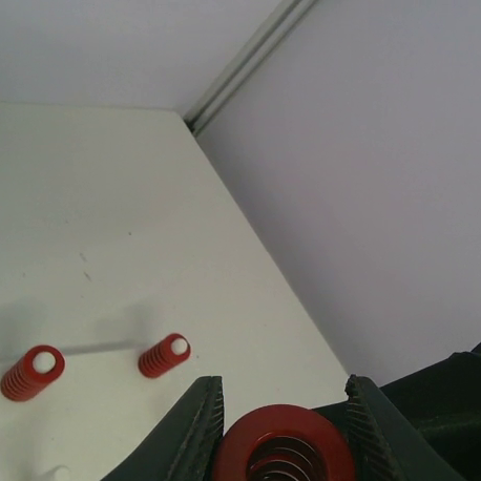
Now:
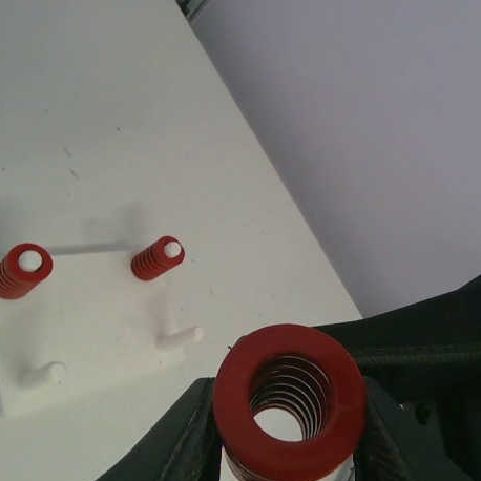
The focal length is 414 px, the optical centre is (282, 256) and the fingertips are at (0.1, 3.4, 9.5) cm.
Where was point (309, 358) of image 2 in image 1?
[301, 437]
